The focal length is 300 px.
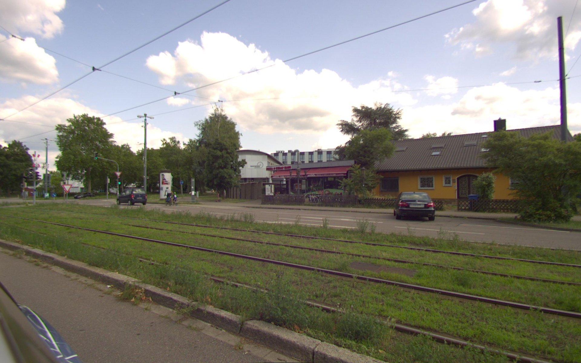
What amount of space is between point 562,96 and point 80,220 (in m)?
27.4

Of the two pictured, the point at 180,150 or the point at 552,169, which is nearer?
the point at 552,169

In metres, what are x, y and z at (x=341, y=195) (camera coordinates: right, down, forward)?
(5.68, 1.46, 30.70)

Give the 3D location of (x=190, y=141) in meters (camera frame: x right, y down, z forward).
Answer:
(-24.23, -9.55, 76.73)

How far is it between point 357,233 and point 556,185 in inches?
443

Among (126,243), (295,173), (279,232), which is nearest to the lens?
(126,243)

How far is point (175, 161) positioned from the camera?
6317cm

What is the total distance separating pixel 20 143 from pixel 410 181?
285 feet

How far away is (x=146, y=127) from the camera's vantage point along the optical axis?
38.3 meters

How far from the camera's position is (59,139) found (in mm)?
64333

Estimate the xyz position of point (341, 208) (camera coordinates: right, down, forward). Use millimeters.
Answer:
(4626, 2259, 25309)

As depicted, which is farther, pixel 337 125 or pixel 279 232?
pixel 337 125

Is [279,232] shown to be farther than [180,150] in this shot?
No

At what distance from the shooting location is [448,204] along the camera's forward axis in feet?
87.9

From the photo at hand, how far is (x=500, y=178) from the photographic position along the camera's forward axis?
1000 inches

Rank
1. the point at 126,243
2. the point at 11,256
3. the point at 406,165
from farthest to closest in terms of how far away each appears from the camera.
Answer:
the point at 406,165
the point at 126,243
the point at 11,256

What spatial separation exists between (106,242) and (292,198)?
66.9 feet

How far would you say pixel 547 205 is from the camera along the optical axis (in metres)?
14.2

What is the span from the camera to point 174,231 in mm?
11248

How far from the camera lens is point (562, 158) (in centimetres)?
1254

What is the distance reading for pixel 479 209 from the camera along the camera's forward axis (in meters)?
19.6

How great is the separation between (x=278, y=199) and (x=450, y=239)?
939 inches

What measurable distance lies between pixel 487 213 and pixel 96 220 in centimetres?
2287
